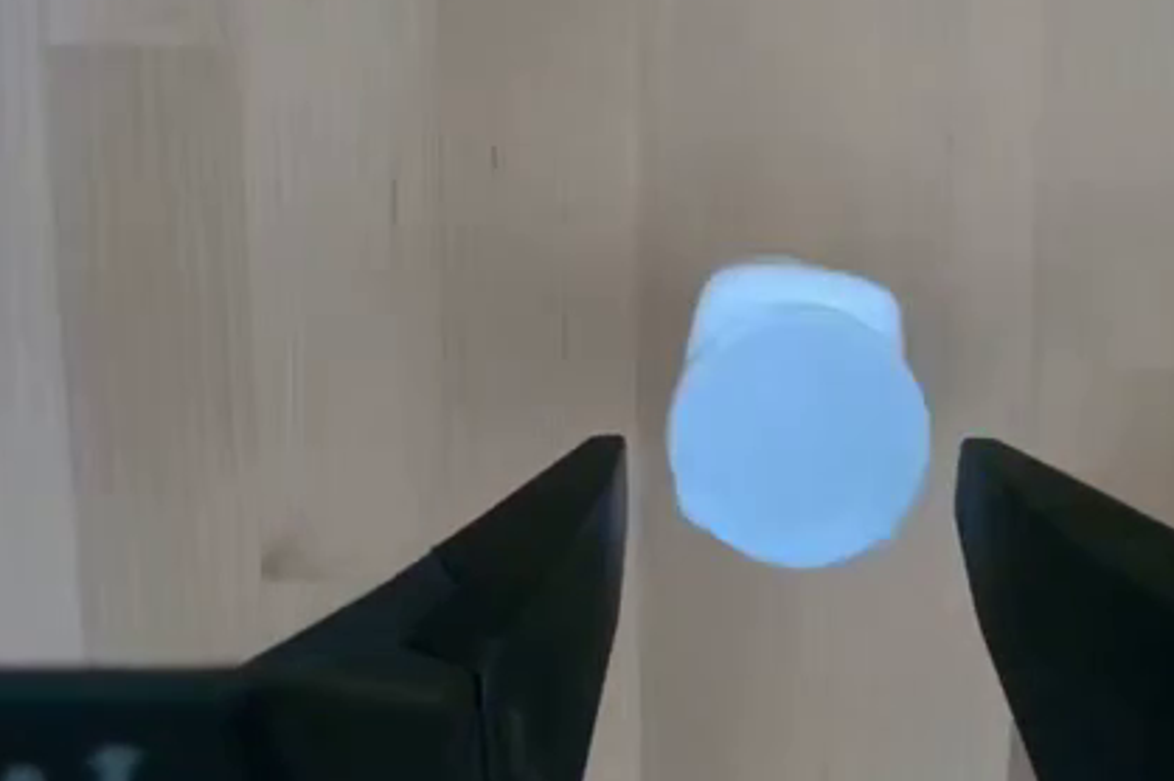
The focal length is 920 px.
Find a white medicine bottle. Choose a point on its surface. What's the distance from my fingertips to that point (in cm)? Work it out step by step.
Where the fingertips would meet: pixel (794, 474), depth ≈ 10.9 cm
White medicine bottle: pixel (793, 431), depth ≈ 13.4 cm
Ahead = object depth − fingertip depth = 13.4 − 10.9 = 2.5 cm
Right of the fingertips ≈ 0.2 cm
Down from the fingertips ≈ -0.2 cm
Straight-line distance = √(ahead² + right² + down²) = √(2.5² + 0.2² + (-0.2)²) = 2.5 cm
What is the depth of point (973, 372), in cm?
21.7
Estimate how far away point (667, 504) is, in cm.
22.2
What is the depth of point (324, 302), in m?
0.218
